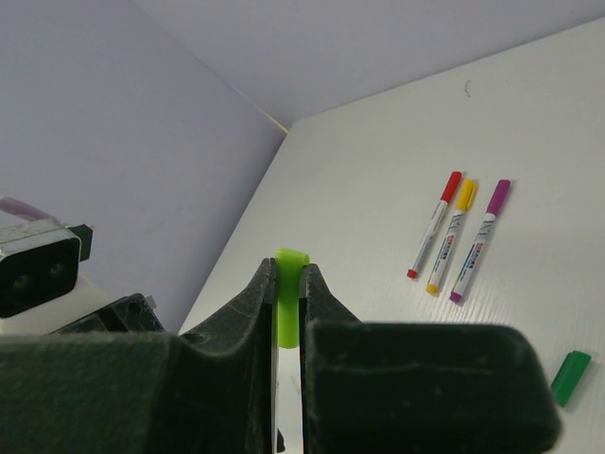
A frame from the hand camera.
Give me the range from the camera to point (430, 92). Answer in millimeters. Digits only. 582
camera-to-point (410, 114) minus camera-to-point (40, 219)? Answer in millimeters. Digits only. 385
What's the distance to point (571, 247) from the camera position? Answer in millimeters. Digits only. 318
Depth to point (396, 99), please. Answer in millimeters. Digits only. 642
Estimate depth: point (204, 314). Answer in millimeters. Digits only. 728
distance from camera to point (542, 204)? Answer in millimeters. Digits only. 356
